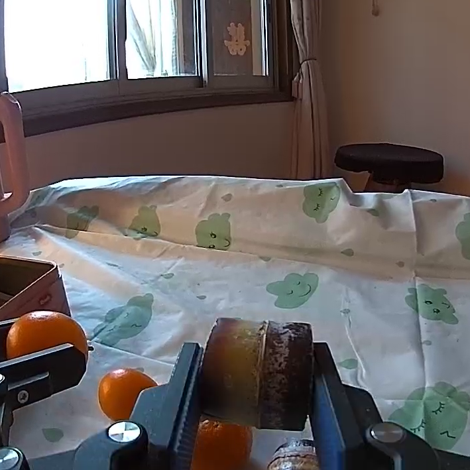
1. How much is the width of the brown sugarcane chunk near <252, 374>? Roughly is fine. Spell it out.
One inch
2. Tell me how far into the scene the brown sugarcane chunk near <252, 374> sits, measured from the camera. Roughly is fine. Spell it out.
Four inches
